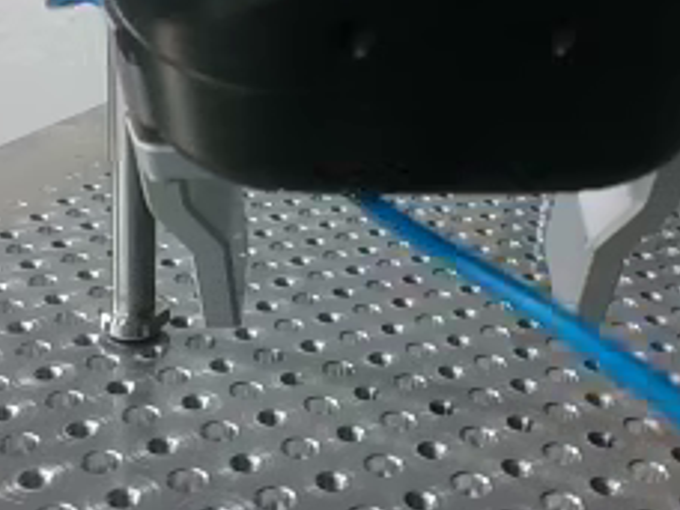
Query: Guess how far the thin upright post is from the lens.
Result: 24.3 cm
